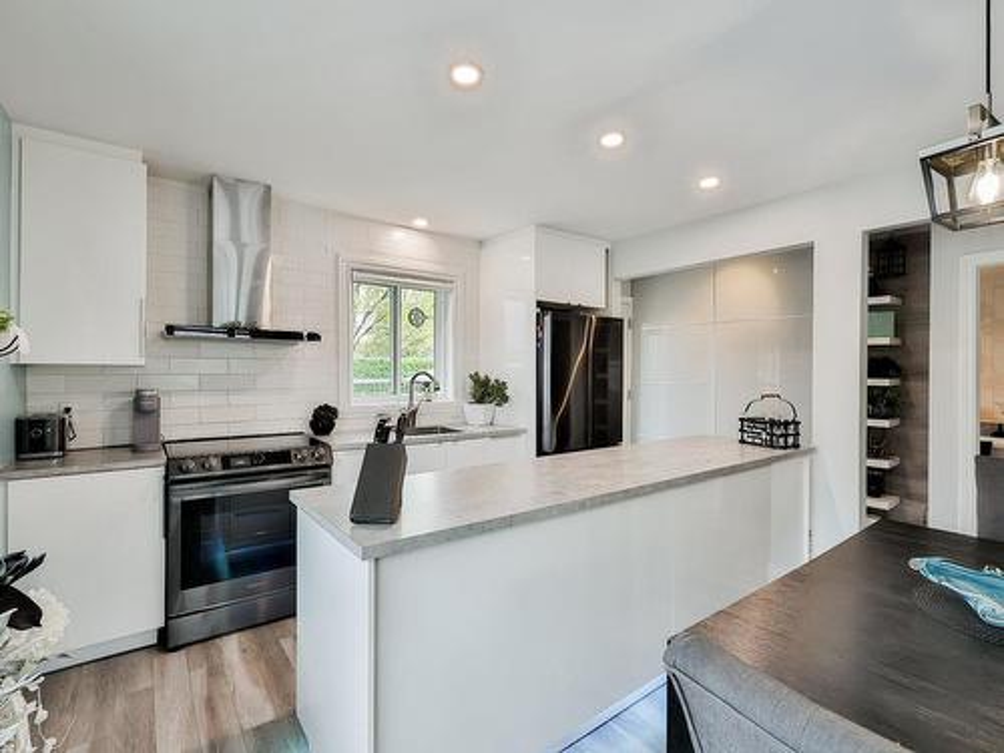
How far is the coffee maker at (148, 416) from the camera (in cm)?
266.4
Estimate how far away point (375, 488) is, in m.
1.428
